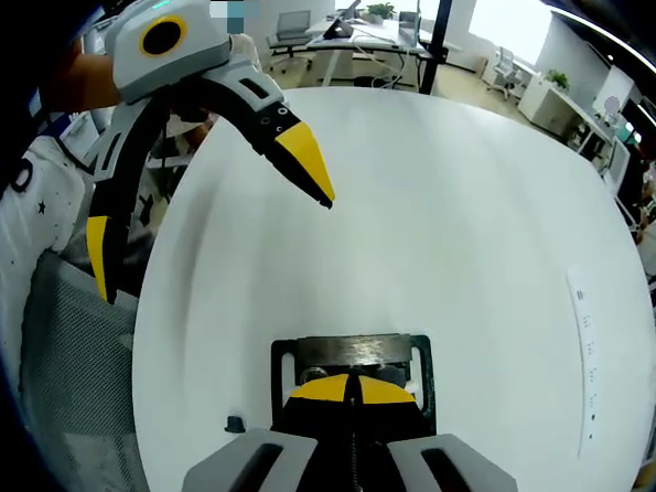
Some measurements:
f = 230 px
Tell me the distance from the viewpoint to the spot at (269, 116).
About 117 millimetres.
Tell me the distance from the viewpoint to the spot at (350, 124).
About 357 millimetres.
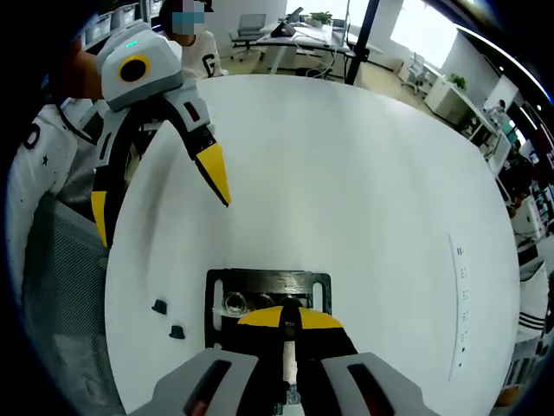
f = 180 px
Tell me the distance from the viewpoint to the spot at (288, 77).
About 404 millimetres.
Tell me the distance from the viewpoint to the spot at (324, 288).
About 196 millimetres.
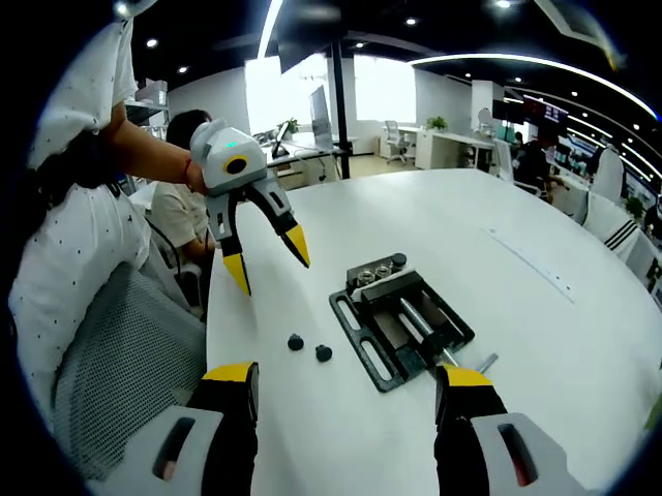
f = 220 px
Tell me the distance from the viewpoint to the spot at (413, 167).
About 3468 millimetres.
Tell me the distance from the viewpoint to the spot at (421, 87).
About 3600 millimetres.
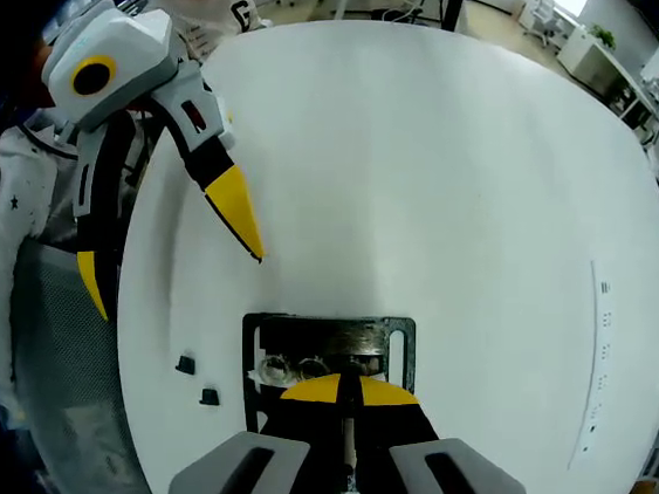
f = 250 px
Tell me the distance from the viewpoint to the spot at (491, 308).
About 183 millimetres.
Tell me the distance from the viewpoint to the spot at (234, 122).
About 260 millimetres.
